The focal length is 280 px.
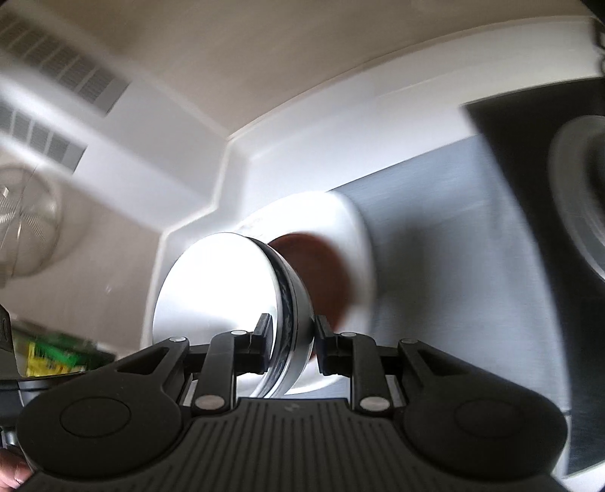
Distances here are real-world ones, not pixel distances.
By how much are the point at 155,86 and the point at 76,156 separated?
15.8cm

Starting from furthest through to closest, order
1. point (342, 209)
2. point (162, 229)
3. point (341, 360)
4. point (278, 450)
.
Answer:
point (162, 229)
point (342, 209)
point (341, 360)
point (278, 450)

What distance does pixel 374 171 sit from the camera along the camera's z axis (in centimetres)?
31.1

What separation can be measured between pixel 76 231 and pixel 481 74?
62.3 centimetres

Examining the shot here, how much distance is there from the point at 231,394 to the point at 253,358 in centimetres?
3.7

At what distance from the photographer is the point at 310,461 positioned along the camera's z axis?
0.131 feet

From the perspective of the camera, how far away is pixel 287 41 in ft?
0.961

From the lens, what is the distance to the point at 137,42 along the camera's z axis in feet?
0.863

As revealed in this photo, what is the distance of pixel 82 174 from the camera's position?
0.315 meters

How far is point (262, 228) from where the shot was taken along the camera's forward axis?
0.344 m

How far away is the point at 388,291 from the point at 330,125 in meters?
0.265

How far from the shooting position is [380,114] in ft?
1.108

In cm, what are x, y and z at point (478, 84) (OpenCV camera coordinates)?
(23.4, -21.6, 25.7)

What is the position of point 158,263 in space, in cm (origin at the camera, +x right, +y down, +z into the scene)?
(-24.0, 1.7, 45.3)

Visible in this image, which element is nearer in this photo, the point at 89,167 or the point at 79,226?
the point at 89,167

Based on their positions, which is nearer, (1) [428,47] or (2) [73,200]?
(1) [428,47]

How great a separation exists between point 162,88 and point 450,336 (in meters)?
0.486

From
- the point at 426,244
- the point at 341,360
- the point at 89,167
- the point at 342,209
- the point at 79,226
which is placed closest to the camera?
the point at 341,360

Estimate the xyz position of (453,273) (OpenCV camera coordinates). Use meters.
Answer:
(0.137, 0.017, 0.218)

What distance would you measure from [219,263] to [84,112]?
284 mm

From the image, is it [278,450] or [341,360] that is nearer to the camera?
[278,450]

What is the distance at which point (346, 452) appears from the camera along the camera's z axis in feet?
0.137

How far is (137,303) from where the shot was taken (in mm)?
410
